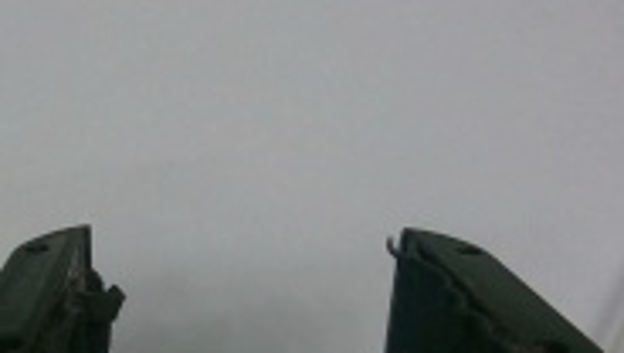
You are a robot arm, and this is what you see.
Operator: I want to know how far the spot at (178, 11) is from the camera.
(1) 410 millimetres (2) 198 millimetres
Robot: (2) 198 millimetres
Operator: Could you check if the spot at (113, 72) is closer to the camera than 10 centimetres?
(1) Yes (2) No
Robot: (2) No
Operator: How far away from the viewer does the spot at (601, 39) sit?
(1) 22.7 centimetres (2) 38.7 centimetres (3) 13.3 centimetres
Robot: (1) 22.7 centimetres
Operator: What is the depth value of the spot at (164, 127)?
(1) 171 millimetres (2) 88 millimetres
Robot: (1) 171 millimetres
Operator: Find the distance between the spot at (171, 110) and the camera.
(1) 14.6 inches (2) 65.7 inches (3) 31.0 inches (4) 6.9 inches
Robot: (4) 6.9 inches
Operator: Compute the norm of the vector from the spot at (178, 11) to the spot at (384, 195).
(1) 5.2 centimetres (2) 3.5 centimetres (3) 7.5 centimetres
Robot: (3) 7.5 centimetres
